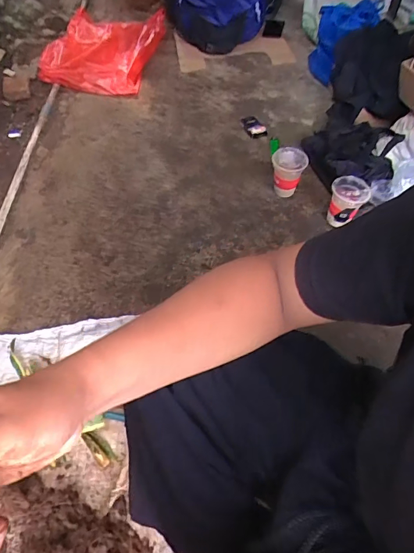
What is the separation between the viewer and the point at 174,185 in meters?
1.23

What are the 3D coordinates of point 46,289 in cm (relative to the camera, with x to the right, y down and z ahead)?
(-38.3, 3.0, 100.2)

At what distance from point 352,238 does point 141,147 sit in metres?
1.14

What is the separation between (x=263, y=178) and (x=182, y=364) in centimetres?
97.7

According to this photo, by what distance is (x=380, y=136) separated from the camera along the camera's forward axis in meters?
1.32

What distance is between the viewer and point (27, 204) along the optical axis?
1188 mm

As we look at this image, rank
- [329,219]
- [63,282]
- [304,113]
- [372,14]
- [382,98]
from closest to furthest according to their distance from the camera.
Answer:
1. [63,282]
2. [329,219]
3. [382,98]
4. [304,113]
5. [372,14]

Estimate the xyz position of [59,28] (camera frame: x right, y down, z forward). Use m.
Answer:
(-0.622, -1.039, 1.769)

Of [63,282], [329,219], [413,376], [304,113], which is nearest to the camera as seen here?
[413,376]

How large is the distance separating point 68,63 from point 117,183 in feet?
2.30

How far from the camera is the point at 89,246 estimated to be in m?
1.09

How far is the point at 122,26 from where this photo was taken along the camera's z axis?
167.0 cm

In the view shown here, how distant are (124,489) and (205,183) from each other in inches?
33.10

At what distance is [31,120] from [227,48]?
38.76 inches

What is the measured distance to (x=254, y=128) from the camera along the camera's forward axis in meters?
1.46

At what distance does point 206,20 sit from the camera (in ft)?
5.63

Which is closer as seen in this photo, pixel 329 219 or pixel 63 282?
pixel 63 282

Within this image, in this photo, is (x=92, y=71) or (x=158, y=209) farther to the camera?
(x=92, y=71)

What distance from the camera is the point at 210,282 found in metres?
0.38

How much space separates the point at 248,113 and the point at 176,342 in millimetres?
1381

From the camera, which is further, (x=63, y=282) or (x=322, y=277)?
(x=63, y=282)

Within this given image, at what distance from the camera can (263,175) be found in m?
1.25

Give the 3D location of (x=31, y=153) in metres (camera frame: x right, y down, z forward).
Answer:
(-0.558, -0.389, 1.339)
